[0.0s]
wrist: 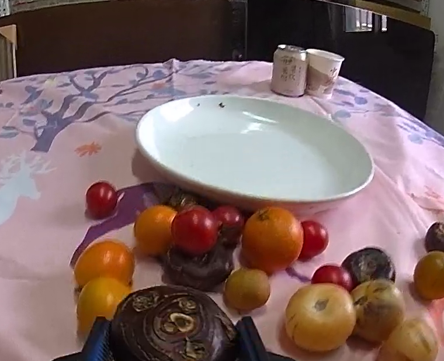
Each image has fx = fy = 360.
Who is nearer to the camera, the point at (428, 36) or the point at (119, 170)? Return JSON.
{"result": "point at (119, 170)"}
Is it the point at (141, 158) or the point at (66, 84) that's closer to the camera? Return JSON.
{"result": "point at (141, 158)"}
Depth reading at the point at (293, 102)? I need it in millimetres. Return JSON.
{"result_mm": 626}
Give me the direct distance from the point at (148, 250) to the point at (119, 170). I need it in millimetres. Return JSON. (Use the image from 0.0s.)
{"result_mm": 142}
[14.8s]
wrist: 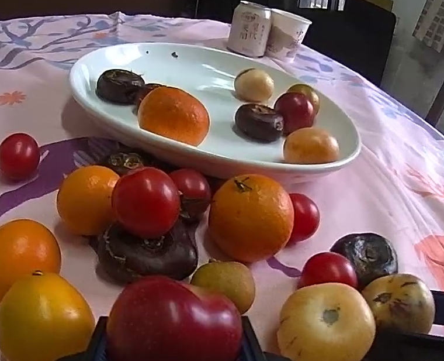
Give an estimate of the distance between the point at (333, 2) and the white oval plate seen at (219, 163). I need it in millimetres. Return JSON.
{"result_mm": 1460}
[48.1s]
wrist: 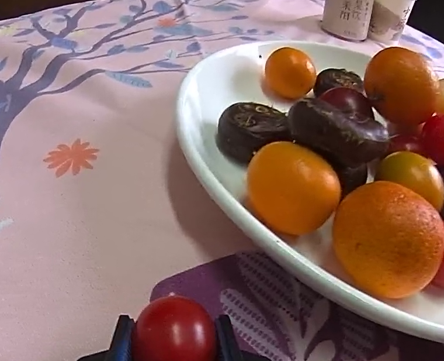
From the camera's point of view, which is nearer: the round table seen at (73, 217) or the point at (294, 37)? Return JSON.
{"result": "round table seen at (73, 217)"}
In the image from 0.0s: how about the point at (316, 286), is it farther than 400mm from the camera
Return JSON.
{"result": false}
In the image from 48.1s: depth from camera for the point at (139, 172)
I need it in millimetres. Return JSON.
{"result_mm": 191}
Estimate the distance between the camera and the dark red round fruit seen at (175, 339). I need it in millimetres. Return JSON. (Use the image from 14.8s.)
{"result_mm": 86}
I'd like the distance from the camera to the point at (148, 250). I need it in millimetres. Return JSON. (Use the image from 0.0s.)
{"result_mm": 248}
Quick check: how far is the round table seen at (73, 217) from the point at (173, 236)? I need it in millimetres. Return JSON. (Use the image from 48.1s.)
{"result_mm": 51}
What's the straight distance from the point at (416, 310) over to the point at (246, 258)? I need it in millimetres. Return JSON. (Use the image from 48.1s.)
{"result_mm": 80}
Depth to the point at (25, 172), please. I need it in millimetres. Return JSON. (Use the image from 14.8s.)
{"result_mm": 196}
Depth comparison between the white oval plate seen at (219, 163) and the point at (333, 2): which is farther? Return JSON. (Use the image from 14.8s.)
{"result": "point at (333, 2)"}
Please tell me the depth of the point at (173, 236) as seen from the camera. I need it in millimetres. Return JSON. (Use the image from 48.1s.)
{"result_mm": 160}
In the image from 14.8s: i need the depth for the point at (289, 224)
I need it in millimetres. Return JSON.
{"result_mm": 182}
